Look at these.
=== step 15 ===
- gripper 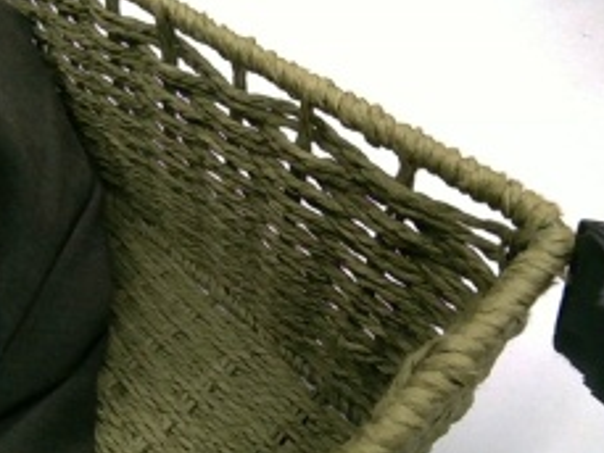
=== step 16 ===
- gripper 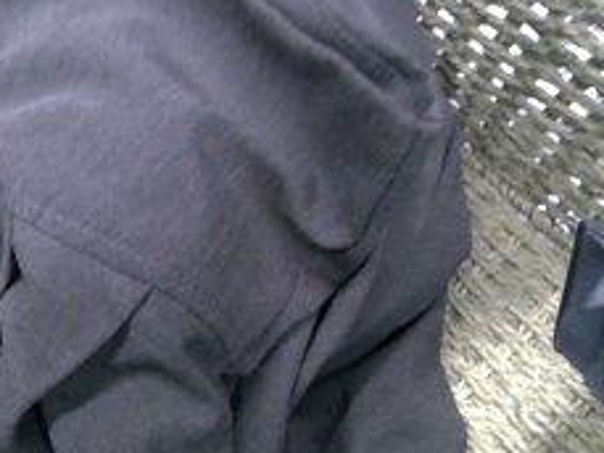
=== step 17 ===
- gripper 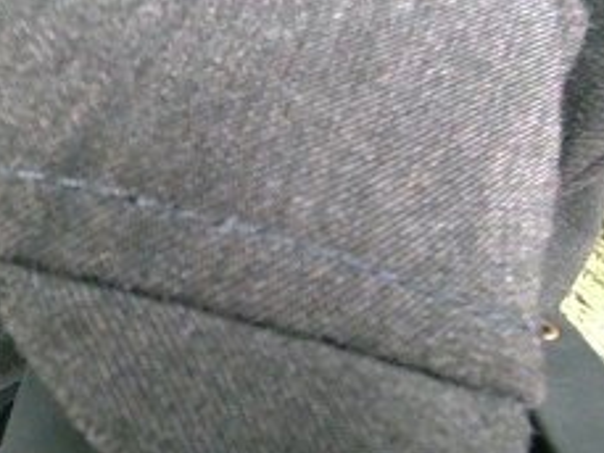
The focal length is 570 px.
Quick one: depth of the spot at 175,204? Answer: About 5.7 cm
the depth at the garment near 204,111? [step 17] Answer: About 5.8 cm
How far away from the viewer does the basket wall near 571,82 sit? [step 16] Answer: About 17.6 cm
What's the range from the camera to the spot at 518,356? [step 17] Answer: About 6.3 cm
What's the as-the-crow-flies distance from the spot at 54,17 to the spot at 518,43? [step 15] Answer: About 27.2 cm
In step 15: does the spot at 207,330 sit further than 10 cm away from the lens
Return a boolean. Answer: True
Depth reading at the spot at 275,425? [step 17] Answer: About 5.7 cm
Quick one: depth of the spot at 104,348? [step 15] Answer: About 19.0 cm
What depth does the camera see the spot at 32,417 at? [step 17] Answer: About 6.4 cm
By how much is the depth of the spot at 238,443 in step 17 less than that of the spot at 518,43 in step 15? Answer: 29.7 cm
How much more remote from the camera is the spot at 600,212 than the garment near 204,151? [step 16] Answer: About 5.3 cm
